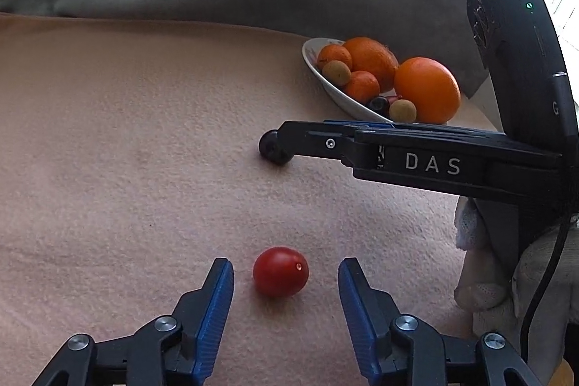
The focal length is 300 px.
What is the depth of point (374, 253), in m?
0.178
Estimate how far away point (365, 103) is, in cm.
27.7
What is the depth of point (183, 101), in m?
0.221
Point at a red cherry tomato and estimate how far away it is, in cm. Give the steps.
Position in the image: (281, 272)
Edges: (252, 272), (309, 272)
Size in the image = 309 − 252 = 57 px
True size ≈ 2.6 cm
Depth = focal length × true size / size in the image = 300 × 2.6 / 57 = 13.7 cm
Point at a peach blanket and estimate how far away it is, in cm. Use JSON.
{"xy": [95, 156], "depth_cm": 16.2}
